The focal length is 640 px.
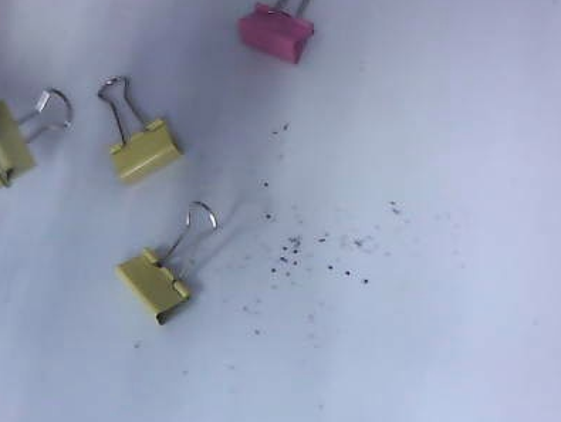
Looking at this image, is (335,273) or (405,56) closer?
(335,273)

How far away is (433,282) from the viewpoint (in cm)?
22.4

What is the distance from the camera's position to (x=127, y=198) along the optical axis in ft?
0.83

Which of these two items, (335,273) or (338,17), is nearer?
(335,273)

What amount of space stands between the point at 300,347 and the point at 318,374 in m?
0.01

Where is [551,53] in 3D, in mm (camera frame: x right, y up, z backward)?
(95, 55, -242)

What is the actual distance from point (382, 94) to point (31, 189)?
146 millimetres

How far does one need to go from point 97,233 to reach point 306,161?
87mm

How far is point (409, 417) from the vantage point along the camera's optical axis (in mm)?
212

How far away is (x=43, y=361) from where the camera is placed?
0.786 feet

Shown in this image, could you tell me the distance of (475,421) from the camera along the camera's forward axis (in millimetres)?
209

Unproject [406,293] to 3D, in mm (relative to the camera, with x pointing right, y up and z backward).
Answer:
(43, -28, -225)

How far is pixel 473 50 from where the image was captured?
24.8 cm

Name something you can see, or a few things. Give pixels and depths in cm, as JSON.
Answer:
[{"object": "held clip", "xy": [6, 142], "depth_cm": 21.1}]

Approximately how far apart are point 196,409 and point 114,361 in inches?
1.46

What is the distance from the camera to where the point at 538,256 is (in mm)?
221

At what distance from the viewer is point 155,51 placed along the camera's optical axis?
0.896 ft
